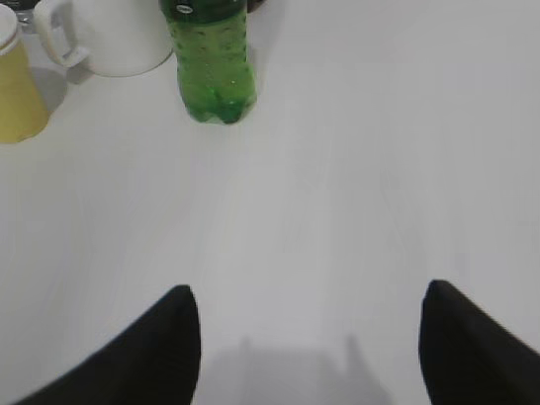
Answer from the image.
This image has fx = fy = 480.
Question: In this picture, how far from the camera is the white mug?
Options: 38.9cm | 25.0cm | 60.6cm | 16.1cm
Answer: 38.9cm

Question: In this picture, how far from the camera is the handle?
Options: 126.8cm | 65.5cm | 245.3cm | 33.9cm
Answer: 33.9cm

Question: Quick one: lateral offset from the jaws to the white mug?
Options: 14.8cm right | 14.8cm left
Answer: 14.8cm left

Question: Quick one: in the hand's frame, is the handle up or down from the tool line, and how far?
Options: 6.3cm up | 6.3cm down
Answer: 6.3cm up

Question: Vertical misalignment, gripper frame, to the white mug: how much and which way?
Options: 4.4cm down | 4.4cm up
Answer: 4.4cm up

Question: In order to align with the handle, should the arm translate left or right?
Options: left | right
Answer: left

